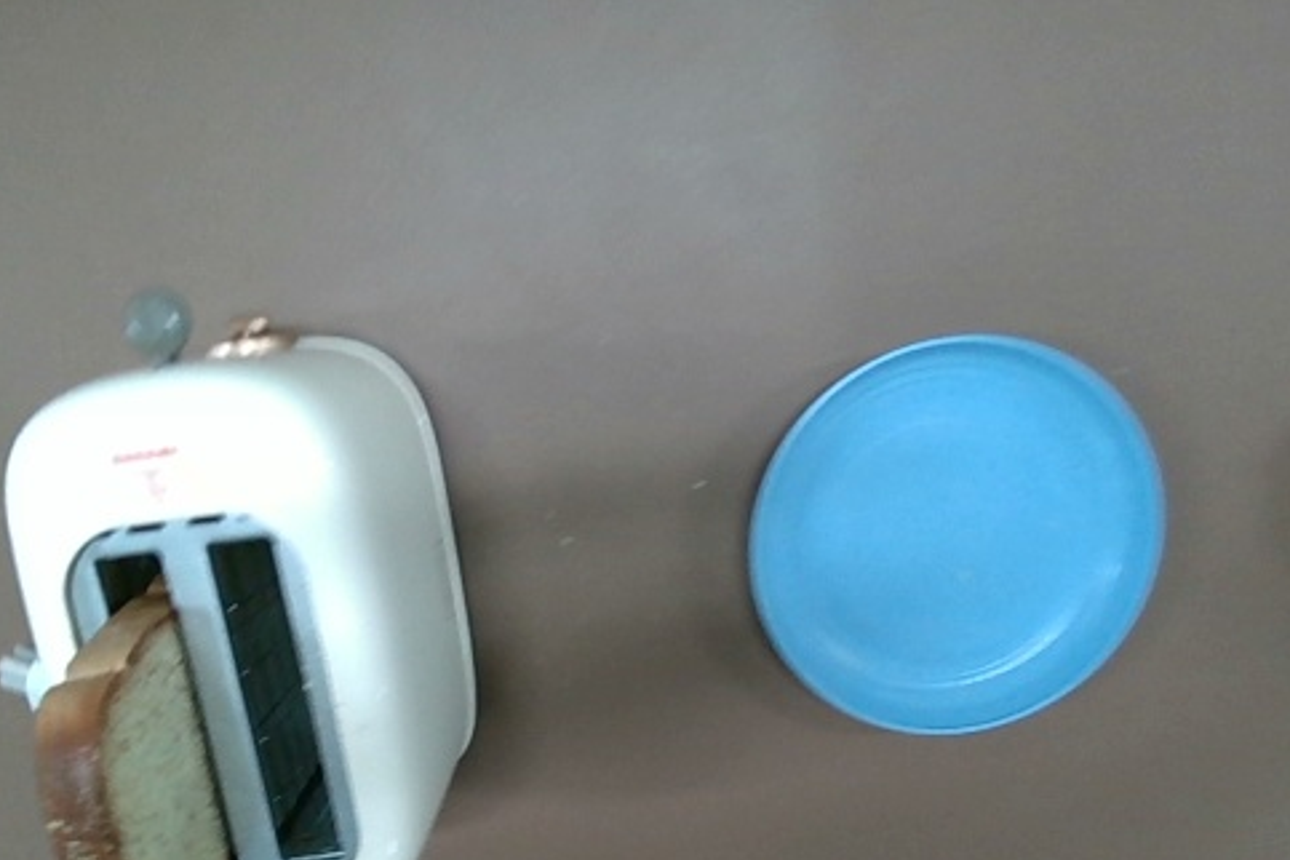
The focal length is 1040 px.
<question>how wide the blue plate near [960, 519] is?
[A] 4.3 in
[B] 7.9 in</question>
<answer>B</answer>
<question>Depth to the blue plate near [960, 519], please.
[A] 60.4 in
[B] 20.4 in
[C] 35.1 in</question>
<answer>B</answer>
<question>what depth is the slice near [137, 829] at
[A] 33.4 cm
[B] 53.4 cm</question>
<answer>A</answer>
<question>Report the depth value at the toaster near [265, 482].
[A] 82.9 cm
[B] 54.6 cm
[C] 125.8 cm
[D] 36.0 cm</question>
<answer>D</answer>
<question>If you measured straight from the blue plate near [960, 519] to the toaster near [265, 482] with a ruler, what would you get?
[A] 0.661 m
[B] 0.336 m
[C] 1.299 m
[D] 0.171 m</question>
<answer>B</answer>
